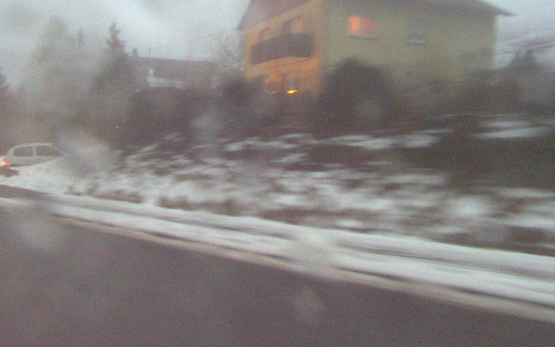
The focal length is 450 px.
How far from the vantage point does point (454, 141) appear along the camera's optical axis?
715 cm

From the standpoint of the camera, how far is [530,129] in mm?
6778

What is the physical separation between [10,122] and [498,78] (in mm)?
28784

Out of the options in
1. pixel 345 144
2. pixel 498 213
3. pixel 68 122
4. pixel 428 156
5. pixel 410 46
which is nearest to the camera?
pixel 498 213

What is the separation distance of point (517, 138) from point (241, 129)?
5537mm

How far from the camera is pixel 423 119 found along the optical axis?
8.01 metres

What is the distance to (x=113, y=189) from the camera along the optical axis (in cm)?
1143

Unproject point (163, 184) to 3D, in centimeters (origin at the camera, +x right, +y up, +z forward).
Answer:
(-274, -26, 1059)

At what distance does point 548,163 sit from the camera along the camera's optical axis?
652 centimetres

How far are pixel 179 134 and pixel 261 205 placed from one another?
4452 millimetres

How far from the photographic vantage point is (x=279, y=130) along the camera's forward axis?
10051 millimetres

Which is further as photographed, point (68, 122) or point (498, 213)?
point (68, 122)

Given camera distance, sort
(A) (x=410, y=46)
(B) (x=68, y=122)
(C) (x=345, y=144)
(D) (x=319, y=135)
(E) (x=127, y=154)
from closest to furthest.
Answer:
(C) (x=345, y=144)
(D) (x=319, y=135)
(E) (x=127, y=154)
(A) (x=410, y=46)
(B) (x=68, y=122)

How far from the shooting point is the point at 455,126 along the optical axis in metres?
7.25

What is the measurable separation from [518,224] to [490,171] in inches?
38.7

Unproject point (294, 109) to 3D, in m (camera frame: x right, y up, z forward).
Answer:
(0.36, 1.32, 9.55)

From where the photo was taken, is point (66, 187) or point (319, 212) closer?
point (319, 212)

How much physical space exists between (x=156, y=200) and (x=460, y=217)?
6.45 metres

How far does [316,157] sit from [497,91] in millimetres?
3239

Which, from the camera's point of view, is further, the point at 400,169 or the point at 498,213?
the point at 400,169

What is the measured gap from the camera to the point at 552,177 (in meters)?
6.43

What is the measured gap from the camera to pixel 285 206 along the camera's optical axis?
8.14 meters

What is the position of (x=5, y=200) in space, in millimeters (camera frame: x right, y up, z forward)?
(-6981, -695, 11011)
